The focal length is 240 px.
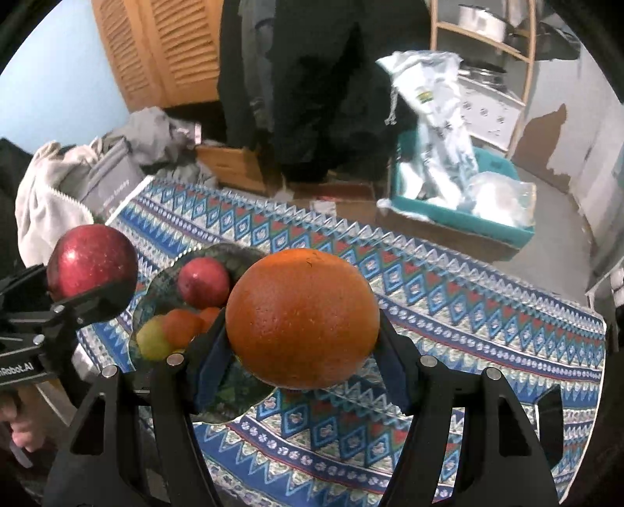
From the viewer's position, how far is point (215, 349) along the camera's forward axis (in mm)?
84

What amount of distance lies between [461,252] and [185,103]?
3.212ft

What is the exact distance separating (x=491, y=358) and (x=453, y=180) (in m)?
0.371

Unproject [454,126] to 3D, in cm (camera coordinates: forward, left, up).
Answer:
(42.7, -35.9, 29.7)

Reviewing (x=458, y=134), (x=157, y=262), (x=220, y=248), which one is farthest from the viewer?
(x=458, y=134)

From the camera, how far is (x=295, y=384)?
87 mm

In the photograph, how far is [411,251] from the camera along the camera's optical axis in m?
0.312

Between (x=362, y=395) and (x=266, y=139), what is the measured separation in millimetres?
628

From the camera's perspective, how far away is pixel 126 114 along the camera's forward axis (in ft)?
2.652

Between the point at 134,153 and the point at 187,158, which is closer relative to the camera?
the point at 134,153

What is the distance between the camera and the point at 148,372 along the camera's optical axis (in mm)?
67

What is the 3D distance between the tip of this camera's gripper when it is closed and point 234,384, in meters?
0.192

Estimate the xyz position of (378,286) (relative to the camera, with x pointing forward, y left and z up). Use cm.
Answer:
(29.2, -9.7, -4.4)

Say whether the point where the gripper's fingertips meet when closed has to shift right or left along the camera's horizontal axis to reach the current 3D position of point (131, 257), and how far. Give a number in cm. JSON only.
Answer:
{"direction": "left", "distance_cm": 10.7}

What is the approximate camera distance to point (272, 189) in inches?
36.48

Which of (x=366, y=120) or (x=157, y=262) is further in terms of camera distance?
(x=366, y=120)

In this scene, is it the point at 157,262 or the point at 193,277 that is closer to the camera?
the point at 193,277

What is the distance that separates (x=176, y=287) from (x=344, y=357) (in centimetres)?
33.8

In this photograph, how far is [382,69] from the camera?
0.363m

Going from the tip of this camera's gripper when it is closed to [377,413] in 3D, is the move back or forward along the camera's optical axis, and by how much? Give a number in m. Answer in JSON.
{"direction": "forward", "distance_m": 0.087}

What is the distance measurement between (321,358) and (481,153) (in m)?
0.698

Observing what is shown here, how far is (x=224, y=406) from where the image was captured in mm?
236

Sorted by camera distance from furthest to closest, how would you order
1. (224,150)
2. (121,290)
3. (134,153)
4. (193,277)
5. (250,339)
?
(224,150) → (134,153) → (193,277) → (121,290) → (250,339)

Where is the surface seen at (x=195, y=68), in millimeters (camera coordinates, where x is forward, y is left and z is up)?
(540, 336, 585)

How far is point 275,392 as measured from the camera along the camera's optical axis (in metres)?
0.237

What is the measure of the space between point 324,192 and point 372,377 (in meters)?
0.614

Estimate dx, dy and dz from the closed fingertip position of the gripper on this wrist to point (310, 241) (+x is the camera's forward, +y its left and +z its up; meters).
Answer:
(0.224, -0.011, 0.052)
